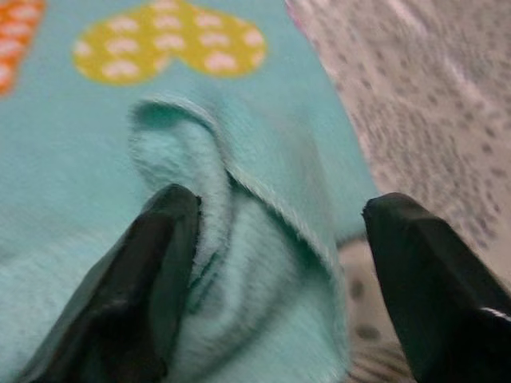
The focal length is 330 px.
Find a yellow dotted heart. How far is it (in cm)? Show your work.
Position in the image: (172, 47)
Edges: (74, 48), (261, 32)
Apparent span = √((261 − 74)² + (48 − 32)²) = 188 px
Real span ≈ 12.2 cm
Distance = focal length × real span / apparent span = 330 × 12.2 / 188 = 21.4 cm
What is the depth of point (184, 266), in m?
0.08
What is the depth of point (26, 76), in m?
0.18
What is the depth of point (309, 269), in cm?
9.6
